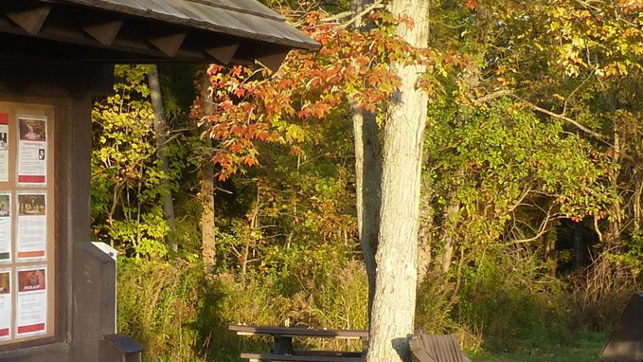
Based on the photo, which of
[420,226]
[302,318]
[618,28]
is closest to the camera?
[618,28]

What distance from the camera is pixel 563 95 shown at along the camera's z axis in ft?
93.1

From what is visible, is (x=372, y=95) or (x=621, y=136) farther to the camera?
(x=621, y=136)

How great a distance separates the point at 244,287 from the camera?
2120cm

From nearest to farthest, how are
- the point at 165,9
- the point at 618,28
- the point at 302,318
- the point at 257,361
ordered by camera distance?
the point at 165,9
the point at 618,28
the point at 257,361
the point at 302,318

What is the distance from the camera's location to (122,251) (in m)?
23.7

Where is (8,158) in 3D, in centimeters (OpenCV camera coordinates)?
(-147, -11, 592)

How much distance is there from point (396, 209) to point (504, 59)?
12.2 meters

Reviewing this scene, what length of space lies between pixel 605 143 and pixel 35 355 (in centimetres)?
2561

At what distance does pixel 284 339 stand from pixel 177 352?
2.74 meters

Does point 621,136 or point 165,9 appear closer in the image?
point 165,9

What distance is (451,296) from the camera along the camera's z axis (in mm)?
22679

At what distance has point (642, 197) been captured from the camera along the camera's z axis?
31.2 meters

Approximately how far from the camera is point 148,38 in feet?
19.4

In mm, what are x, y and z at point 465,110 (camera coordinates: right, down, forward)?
(2721, -1340, 24665)

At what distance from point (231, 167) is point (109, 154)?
1029 cm

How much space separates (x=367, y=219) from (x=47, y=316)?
9.89 metres

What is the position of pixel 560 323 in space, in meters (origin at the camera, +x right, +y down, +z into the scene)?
(4.31, 2.59, 23.63)

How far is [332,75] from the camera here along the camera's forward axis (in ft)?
36.2

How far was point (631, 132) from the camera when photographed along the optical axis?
1178 inches

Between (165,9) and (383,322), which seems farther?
(383,322)

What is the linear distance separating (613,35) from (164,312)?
7.86 meters

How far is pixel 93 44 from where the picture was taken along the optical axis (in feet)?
17.8
